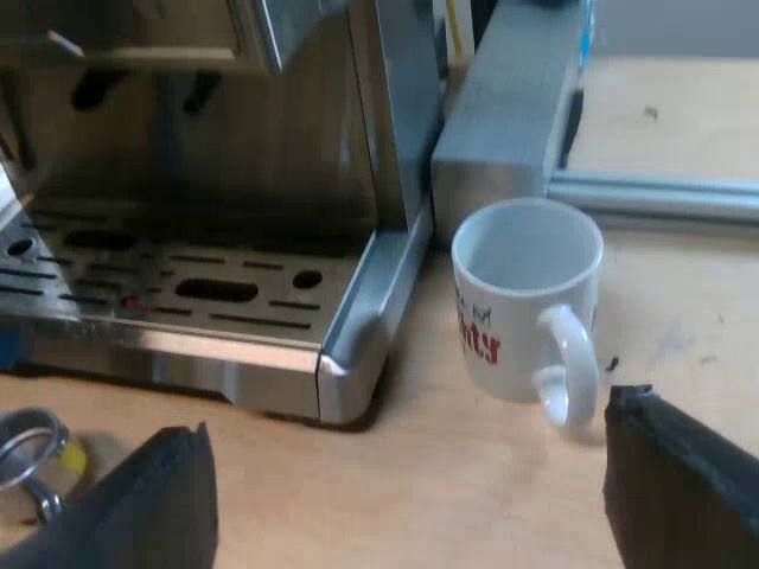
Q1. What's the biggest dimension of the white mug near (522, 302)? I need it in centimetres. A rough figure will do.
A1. It's 12 centimetres long.

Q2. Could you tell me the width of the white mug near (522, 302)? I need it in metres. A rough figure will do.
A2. Maybe 0.08 metres.

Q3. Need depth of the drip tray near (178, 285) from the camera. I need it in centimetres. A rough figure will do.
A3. The depth is 47 centimetres.

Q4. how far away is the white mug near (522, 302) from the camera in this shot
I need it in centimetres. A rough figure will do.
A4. Somewhere near 37 centimetres.

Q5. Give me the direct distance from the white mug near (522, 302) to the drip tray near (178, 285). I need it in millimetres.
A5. Around 226 millimetres.

